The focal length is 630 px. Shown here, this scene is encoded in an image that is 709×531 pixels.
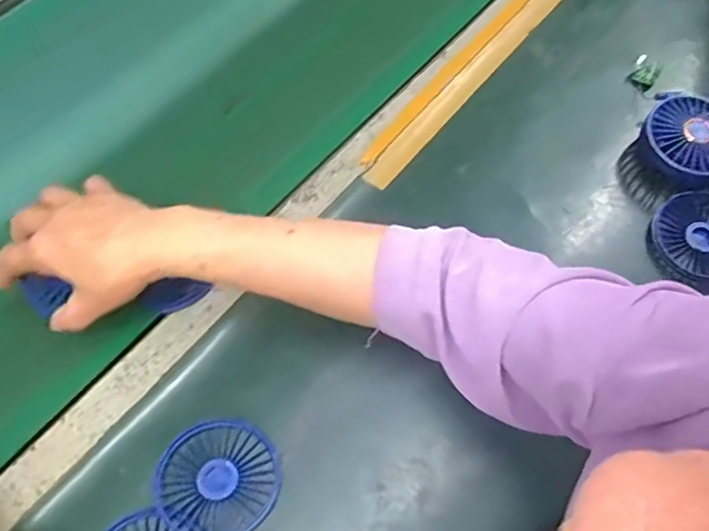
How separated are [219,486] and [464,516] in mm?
183

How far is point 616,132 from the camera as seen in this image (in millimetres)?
618

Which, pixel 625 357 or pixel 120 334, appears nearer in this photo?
pixel 625 357

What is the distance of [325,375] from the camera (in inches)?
20.14

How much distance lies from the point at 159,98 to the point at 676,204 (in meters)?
0.55

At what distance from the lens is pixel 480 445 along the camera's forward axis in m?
0.48

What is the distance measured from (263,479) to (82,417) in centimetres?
15.2

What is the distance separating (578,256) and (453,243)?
18.9 centimetres

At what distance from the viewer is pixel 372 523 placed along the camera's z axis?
470 millimetres

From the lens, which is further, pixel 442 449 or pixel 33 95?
pixel 33 95

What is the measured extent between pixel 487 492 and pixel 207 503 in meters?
0.21

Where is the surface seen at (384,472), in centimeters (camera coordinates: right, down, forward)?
(2.3, 16.0, 48.7)

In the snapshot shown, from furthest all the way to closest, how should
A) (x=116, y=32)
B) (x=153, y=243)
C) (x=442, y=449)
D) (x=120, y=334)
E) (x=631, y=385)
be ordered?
(x=116, y=32)
(x=120, y=334)
(x=442, y=449)
(x=153, y=243)
(x=631, y=385)

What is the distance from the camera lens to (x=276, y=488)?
1.578 ft

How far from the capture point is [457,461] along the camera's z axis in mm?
484

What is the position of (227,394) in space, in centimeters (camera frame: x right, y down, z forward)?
(-10.2, 10.3, 51.2)

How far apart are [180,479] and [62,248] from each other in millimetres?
187

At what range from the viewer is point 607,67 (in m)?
0.64

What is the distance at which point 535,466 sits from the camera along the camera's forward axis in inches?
18.43

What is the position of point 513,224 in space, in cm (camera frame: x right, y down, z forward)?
(15.1, -3.9, 59.2)

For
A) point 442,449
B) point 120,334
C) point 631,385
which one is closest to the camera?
point 631,385

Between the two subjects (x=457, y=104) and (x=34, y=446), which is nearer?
(x=34, y=446)

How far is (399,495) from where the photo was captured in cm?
48.0
